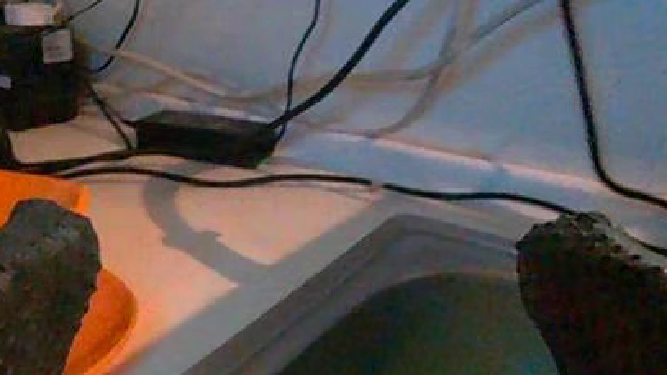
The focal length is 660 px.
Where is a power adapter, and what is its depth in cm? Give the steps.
Pixel: (195, 136)
Edge pixels: (134, 126), (272, 148)
Span in the image = sqrt((272 - 134)^2 + (148 - 126)^2) = 140 px
Real span: about 13.7 cm
Distance from the camera = focal length * real span / span in the image = 660 * 13.7 / 140 = 64.6 cm
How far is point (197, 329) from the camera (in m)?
0.35
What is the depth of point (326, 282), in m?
0.41
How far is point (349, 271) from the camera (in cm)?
42.4
